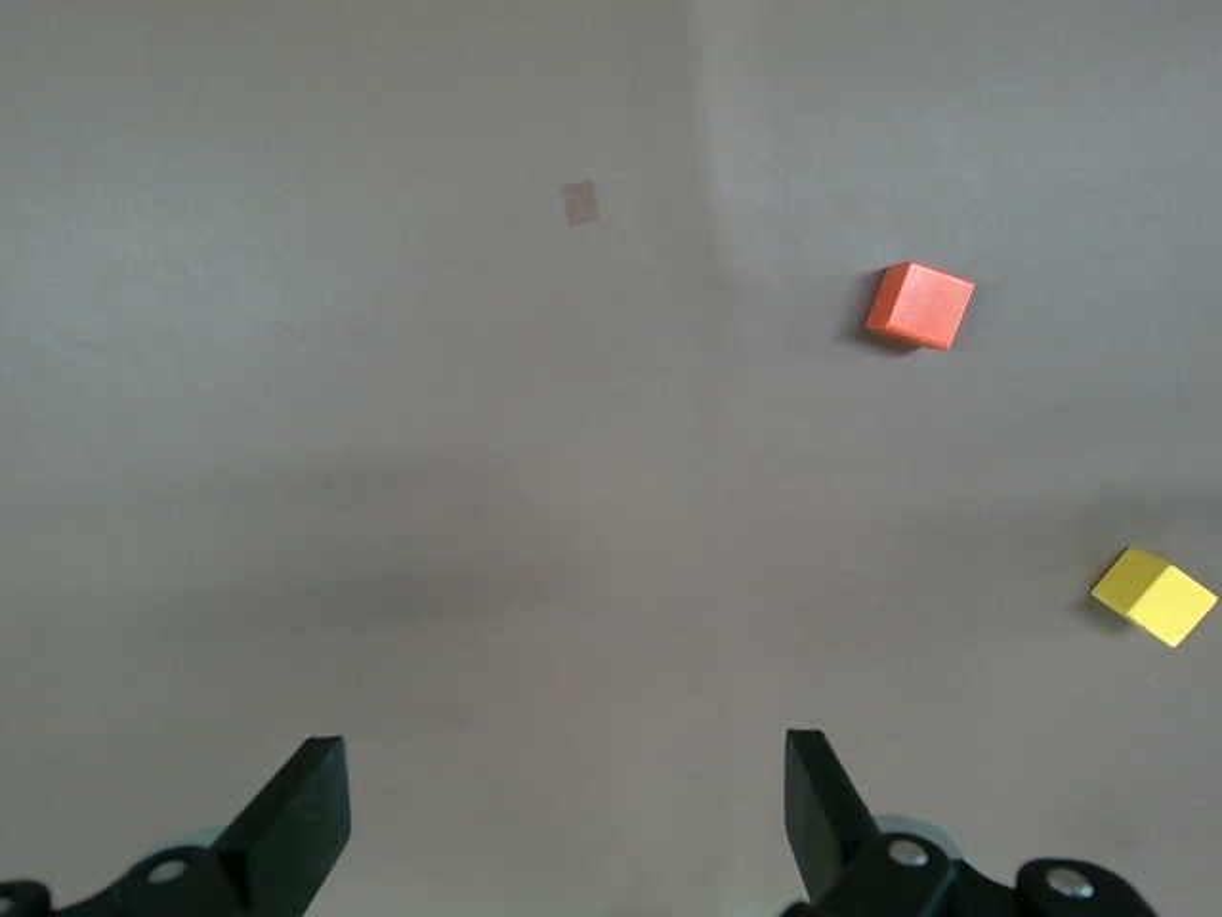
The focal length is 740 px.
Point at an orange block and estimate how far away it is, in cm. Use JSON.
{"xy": [919, 308], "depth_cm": 51.8}
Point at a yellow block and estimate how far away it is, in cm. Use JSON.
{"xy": [1154, 597], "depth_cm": 55.9}
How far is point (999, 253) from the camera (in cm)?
54.9
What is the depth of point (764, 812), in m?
0.644
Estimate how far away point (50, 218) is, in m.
0.551
